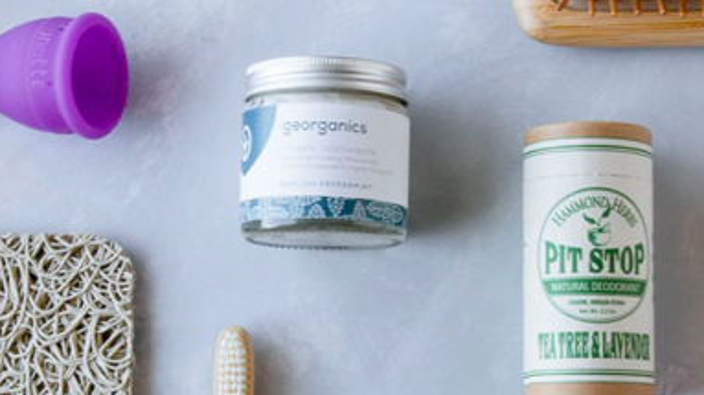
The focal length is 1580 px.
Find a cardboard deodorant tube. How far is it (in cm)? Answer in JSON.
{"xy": [589, 265], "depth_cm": 49.5}
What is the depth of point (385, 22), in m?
0.54
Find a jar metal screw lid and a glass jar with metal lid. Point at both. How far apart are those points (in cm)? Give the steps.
Jar metal screw lid: at (326, 76), depth ≈ 49.5 cm
Glass jar with metal lid: at (326, 155), depth ≈ 48.8 cm
Gap across the image ≈ 2.5 cm
Depth gap = 49.5 − 48.8 = 0.7 cm
Straight-line distance = √(gap across the image² + depth gap²) = √(2.5² + 0.7²) = 2.6 cm
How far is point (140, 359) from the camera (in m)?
0.53
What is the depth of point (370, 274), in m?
0.53
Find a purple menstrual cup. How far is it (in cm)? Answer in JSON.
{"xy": [48, 74], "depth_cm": 50.1}
